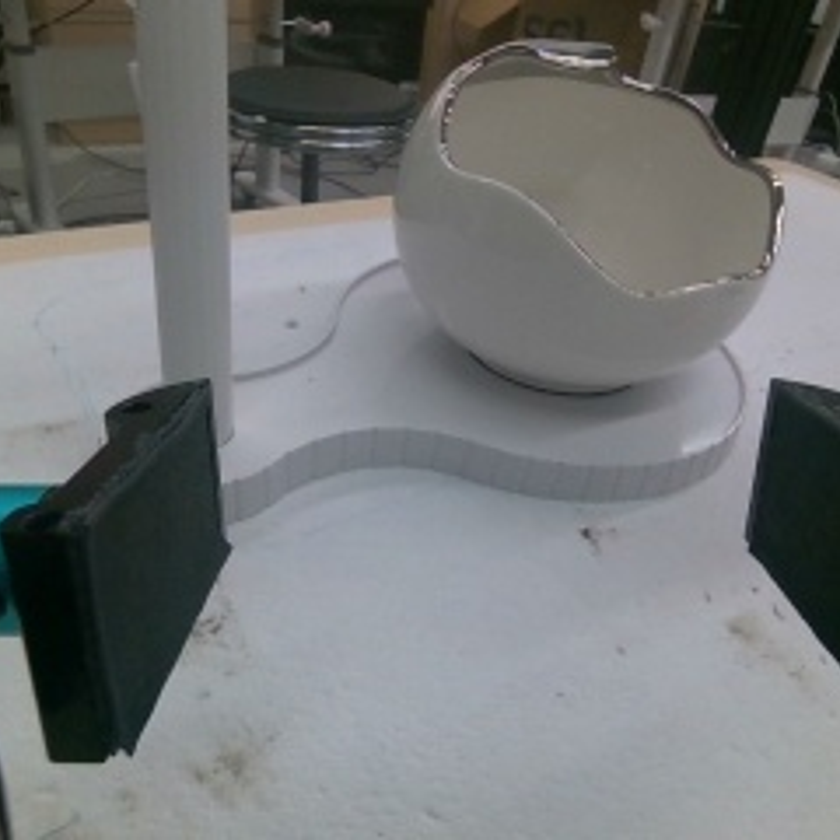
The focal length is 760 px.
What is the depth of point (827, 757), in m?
0.19
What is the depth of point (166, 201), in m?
0.19
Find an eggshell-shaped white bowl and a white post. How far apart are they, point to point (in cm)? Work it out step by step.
Eggshell-shaped white bowl: pixel (586, 218), depth ≈ 33.0 cm
White post: pixel (176, 159), depth ≈ 18.5 cm
Offset across the image ≈ 13.4 cm
Depth offset = 33.0 − 18.5 = 14.5 cm
Total distance = √(offset across the image² + depth offset²) = √(13.4² + 14.5²) = 19.7 cm
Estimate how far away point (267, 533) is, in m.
0.22
